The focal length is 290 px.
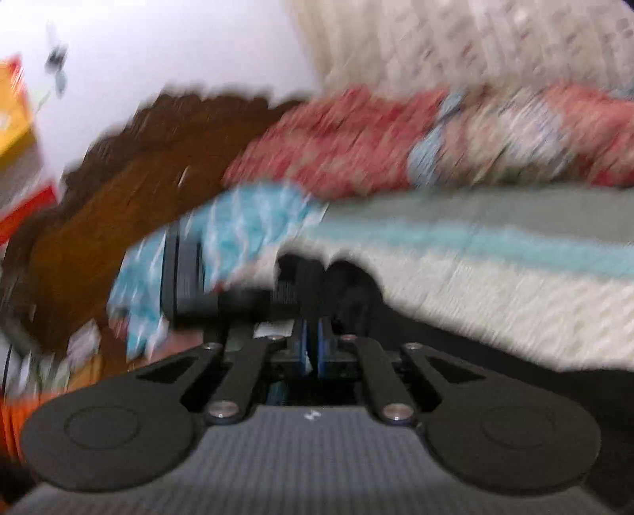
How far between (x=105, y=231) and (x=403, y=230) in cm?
104.8

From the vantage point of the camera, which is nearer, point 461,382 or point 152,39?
point 461,382

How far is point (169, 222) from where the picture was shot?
1059 mm

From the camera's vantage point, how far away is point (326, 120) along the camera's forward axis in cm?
109.5

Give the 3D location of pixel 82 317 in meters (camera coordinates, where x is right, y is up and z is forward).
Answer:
(-0.921, -0.250, 0.915)

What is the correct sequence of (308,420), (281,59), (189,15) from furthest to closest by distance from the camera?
(281,59), (189,15), (308,420)

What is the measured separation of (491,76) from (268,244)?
114.0 centimetres

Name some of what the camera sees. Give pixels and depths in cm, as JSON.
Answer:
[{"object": "brown wooden headboard", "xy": [119, 190], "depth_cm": 95.7}]

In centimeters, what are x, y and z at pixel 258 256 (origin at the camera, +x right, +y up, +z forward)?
(-14.2, -0.4, 79.1)

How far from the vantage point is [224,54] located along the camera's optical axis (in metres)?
1.166

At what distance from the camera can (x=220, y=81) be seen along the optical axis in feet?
3.908

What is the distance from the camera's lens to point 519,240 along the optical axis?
16.77 inches

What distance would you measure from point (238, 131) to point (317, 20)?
2.689 ft

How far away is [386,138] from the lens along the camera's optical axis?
3.136 feet

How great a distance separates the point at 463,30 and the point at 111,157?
154.5 centimetres

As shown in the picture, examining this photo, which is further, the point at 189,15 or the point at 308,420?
the point at 189,15

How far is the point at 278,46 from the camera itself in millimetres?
1290

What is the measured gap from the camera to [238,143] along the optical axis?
3.794 ft
